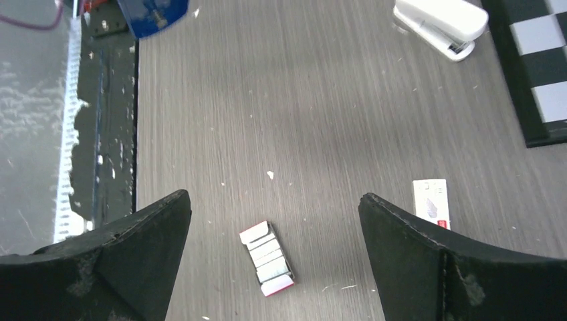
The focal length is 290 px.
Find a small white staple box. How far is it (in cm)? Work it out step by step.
Pixel: (430, 188)
Opposite edges: (415, 206), (447, 203)
Size in the image = √((447 - 415)² + (206 - 203)²) = 32 px
Physical size ≈ 3.1 cm
Distance = focal length · physical size / size in the image = 290 · 3.1 / 32 = 28.1 cm
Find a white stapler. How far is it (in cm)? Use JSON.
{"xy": [447, 21], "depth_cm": 29.7}
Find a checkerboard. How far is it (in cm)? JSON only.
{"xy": [528, 26], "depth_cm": 28.6}
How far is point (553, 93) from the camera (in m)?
0.269
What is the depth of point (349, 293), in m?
0.308
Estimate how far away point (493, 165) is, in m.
0.301
